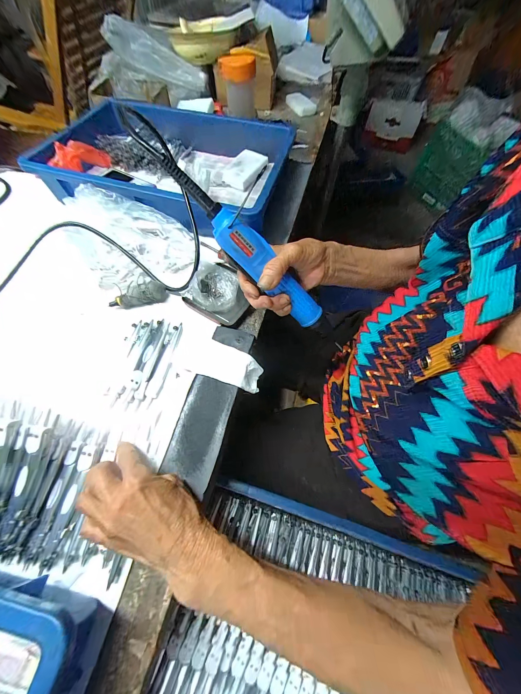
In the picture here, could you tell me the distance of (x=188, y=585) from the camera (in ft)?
0.597

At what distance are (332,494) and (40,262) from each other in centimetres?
56.7

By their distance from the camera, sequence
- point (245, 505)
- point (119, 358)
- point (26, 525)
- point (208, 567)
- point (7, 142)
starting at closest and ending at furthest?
1. point (208, 567)
2. point (26, 525)
3. point (119, 358)
4. point (245, 505)
5. point (7, 142)

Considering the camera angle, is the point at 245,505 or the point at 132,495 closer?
the point at 132,495

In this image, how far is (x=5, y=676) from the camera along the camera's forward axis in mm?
197

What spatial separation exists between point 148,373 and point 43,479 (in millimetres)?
141

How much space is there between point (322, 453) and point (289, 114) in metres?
0.898

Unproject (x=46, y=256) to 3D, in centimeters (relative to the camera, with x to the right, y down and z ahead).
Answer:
(-33.6, -14.3, 38.3)

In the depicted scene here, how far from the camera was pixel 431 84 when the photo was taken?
1.676 meters

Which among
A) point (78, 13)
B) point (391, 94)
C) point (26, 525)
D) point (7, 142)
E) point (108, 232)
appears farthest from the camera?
point (391, 94)

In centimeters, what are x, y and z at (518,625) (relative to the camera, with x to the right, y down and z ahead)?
(14.4, 15.6, 13.6)

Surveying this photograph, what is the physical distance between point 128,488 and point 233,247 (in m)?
0.241

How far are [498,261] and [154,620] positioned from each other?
0.392 meters

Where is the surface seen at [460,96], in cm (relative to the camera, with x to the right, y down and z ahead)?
(141.3, -177.1, 172.2)

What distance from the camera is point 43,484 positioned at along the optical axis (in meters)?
0.243

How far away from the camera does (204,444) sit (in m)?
0.276

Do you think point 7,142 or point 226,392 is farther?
point 7,142

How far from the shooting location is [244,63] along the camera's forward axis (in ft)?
1.718

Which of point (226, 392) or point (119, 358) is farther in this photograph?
point (119, 358)

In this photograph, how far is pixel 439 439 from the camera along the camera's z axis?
20.9 cm

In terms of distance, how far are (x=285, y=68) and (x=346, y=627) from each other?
133.5 centimetres

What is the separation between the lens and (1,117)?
3.845ft

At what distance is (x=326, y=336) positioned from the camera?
1.608ft
